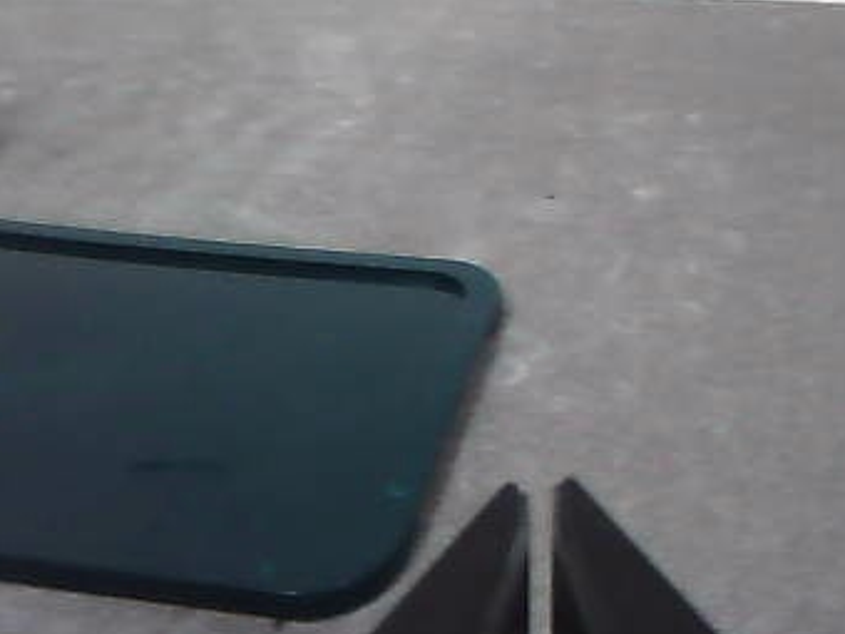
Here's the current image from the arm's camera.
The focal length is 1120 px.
Input: Give the straight-line distance between the dark tray at (108, 413) and the tool tip. No need to be exact.
Output: The dark tray at (108, 413) is 0.26 meters away.
